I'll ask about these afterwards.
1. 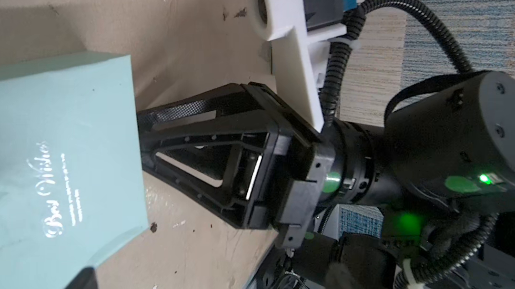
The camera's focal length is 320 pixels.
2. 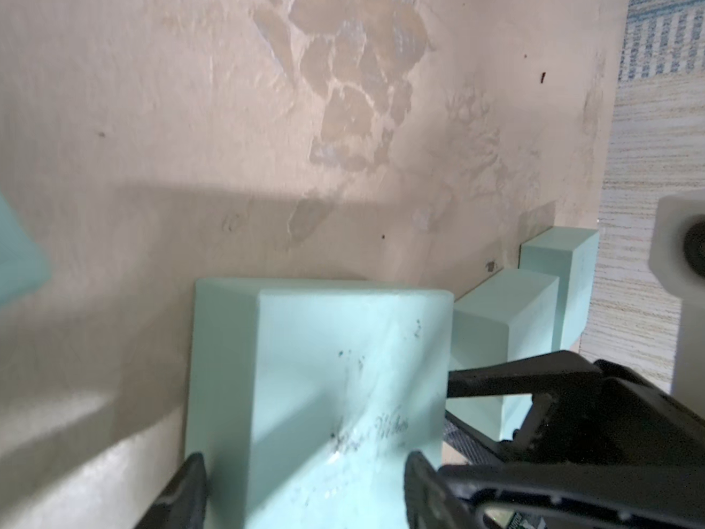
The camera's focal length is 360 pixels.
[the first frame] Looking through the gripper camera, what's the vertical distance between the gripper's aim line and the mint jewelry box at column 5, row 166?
Up: 1.9 centimeters
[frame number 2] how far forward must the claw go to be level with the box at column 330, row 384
About 1.1 centimeters
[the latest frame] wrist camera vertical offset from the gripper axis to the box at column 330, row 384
Up: 1.6 centimeters
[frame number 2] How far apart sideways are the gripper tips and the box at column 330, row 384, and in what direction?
Right: 0.5 centimeters
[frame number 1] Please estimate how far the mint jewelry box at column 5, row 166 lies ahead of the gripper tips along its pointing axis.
About 2.6 centimeters
